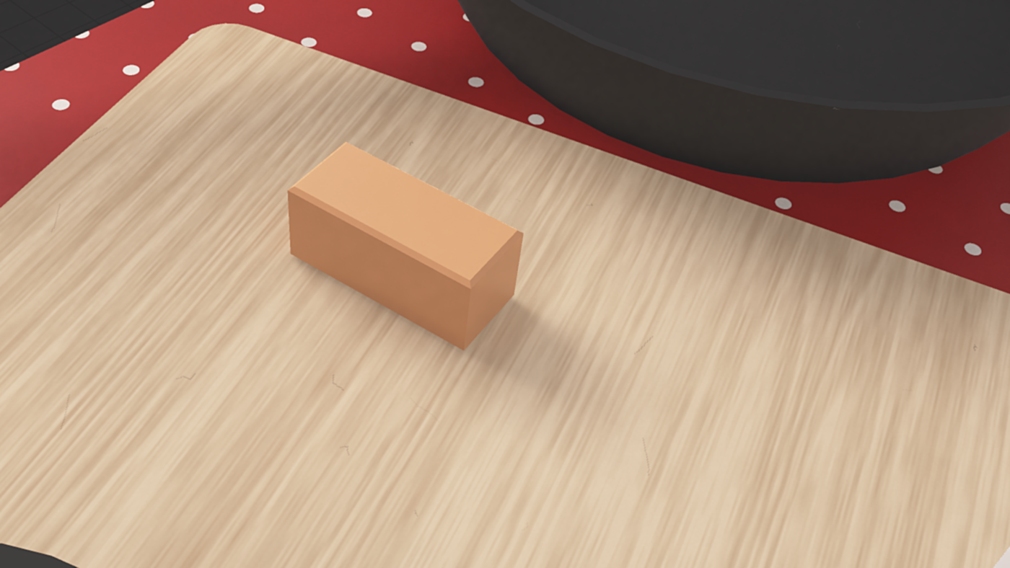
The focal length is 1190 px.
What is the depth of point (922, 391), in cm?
28.4
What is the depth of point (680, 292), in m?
0.298
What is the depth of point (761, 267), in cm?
30.7
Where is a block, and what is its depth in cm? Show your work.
Location: (404, 243)
Endpoints: (297, 182), (509, 300)
Span in pixels = sqrt((509 - 297)**2 + (300 - 182)**2) = 243 px
True span ~ 5.7 cm
Distance = focal length * true span / span in pixels = 1190 * 5.7 / 243 = 27.9 cm
